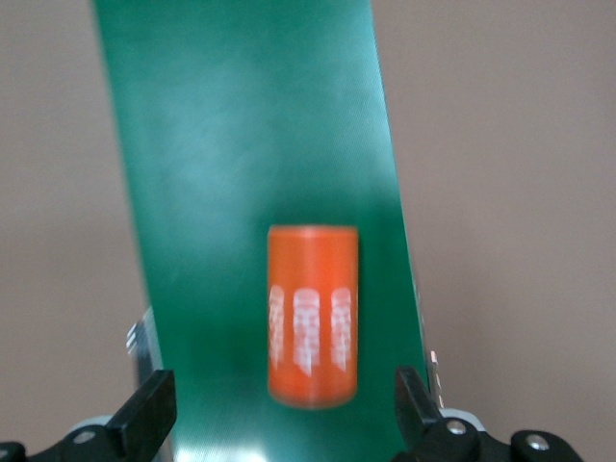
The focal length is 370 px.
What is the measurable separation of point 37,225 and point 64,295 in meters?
0.053

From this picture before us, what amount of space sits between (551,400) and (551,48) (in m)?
0.272

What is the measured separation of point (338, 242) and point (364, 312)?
48mm

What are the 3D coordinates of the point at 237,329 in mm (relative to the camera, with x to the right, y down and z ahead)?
(-41, 52, 205)

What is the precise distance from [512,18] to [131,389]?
39.7 centimetres

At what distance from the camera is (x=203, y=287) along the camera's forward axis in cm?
20.4

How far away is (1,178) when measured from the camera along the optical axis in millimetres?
263

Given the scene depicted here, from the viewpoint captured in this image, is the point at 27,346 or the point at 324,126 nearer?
the point at 324,126

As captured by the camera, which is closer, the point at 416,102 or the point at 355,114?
the point at 355,114

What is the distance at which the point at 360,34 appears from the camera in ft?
0.660

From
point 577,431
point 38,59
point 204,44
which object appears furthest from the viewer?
point 577,431

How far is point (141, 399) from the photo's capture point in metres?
0.124

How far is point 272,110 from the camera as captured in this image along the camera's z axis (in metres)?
0.202

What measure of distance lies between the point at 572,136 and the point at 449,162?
99mm

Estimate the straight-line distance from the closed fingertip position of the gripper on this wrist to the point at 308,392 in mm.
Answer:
25

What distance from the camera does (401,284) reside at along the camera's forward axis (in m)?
0.207

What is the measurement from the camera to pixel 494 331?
0.285 metres

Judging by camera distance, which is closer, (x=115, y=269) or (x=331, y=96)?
(x=331, y=96)

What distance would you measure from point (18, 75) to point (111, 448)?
28.2cm

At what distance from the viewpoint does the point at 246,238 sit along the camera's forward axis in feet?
0.667

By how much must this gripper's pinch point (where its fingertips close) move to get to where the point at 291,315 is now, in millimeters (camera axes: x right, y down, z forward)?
(1, -23, 18)

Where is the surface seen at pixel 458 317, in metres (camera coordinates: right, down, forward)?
(0.113, 0.062, 0.283)

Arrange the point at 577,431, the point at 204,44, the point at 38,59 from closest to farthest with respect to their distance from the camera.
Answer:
the point at 204,44 < the point at 38,59 < the point at 577,431

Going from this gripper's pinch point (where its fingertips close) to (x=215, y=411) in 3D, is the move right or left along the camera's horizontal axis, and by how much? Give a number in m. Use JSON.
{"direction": "left", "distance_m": 0.043}

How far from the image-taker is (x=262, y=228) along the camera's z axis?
0.203m

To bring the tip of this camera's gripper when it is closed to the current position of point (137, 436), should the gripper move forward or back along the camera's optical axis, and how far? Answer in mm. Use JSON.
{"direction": "back", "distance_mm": 47}

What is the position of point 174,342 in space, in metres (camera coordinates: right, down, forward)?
(-0.075, 0.059, 0.204)
